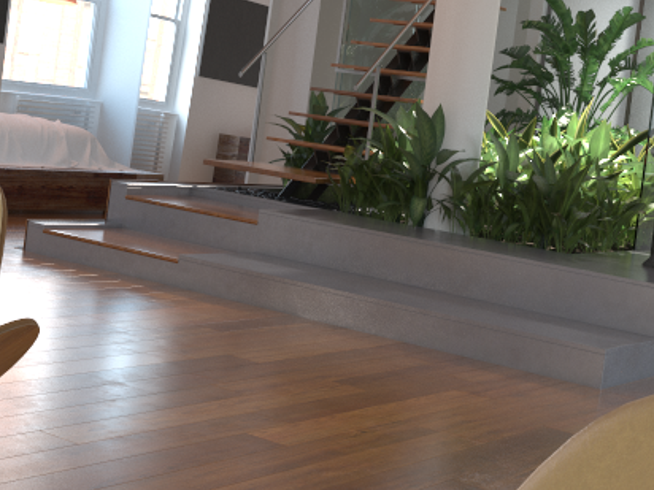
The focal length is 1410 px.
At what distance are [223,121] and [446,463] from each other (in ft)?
26.5

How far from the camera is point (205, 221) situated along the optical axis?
722 centimetres

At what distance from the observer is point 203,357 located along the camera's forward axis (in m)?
5.00

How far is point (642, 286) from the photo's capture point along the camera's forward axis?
5978 mm

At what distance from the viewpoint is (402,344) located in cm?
584

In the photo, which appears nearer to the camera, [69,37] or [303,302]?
[303,302]

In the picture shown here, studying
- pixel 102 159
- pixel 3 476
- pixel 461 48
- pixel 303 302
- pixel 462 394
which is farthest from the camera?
pixel 102 159

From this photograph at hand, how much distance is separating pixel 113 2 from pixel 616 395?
832 centimetres

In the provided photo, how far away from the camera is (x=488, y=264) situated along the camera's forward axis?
636 centimetres

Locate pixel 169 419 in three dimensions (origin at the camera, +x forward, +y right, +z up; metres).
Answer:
(4.04, -0.45, -0.49)

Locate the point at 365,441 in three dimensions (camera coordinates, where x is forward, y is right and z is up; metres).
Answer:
(4.11, 0.11, -0.56)

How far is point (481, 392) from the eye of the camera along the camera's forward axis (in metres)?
5.07

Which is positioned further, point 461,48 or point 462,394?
point 461,48

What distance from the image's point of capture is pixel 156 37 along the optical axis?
480 inches

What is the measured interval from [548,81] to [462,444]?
20.6ft

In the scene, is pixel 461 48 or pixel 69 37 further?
pixel 69 37

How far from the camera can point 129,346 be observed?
5.01 metres

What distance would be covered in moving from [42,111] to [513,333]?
725 centimetres

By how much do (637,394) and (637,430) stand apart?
4.18m

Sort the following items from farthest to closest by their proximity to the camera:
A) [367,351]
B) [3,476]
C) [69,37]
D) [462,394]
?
[69,37], [367,351], [462,394], [3,476]

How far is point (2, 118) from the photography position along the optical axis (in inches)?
358

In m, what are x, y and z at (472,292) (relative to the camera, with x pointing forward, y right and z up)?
(6.41, 0.65, -0.21)

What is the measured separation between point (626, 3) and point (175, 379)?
7.59 m
